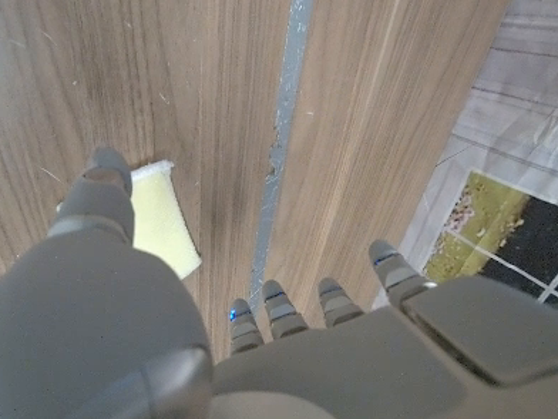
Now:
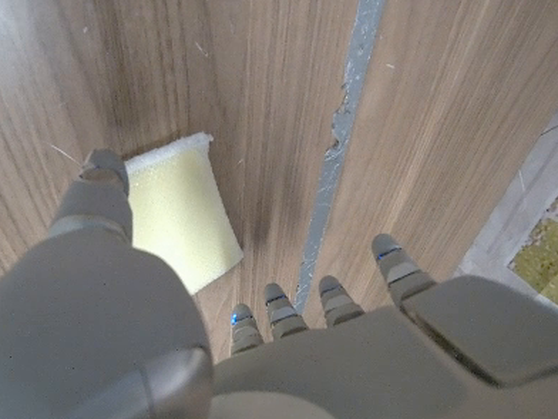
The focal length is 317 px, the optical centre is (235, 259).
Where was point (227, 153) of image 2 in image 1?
[185, 176]
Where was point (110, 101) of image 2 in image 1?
[91, 135]
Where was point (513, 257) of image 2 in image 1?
[425, 264]
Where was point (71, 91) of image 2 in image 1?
[61, 127]
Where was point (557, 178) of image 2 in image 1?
[449, 200]
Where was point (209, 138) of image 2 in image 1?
[171, 165]
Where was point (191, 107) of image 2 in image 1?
[156, 141]
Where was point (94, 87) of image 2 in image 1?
[79, 124]
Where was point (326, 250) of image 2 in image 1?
[272, 259]
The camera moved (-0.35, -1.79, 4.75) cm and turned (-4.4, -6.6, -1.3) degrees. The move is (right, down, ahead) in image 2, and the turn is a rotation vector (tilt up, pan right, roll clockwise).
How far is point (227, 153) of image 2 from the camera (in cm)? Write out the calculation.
In image 1: (185, 176)
Lens distortion: small, but non-square pixels can throw off triangulation
Estimated depth ≈ 20.6 cm
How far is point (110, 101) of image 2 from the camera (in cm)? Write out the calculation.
In image 1: (91, 135)
Lens distortion: small, but non-square pixels can throw off triangulation
Estimated depth ≈ 16.4 cm
